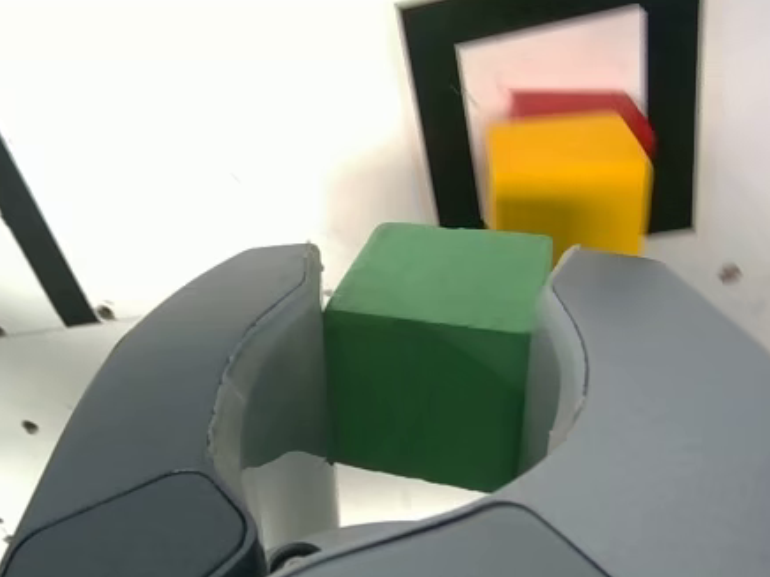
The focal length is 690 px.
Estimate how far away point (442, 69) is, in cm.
24.8
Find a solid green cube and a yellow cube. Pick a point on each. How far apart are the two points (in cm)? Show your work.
Solid green cube: pixel (400, 330), depth ≈ 11.4 cm
Yellow cube: pixel (571, 177), depth ≈ 18.4 cm
Offset across the image ≈ 6.7 cm
Depth offset = 18.4 − 11.4 = 7.0 cm
Straight-line distance = √(offset across the image² + depth offset²) = √(6.7² + 7.0²) = 9.7 cm
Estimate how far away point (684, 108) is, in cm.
24.4
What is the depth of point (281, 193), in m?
0.284
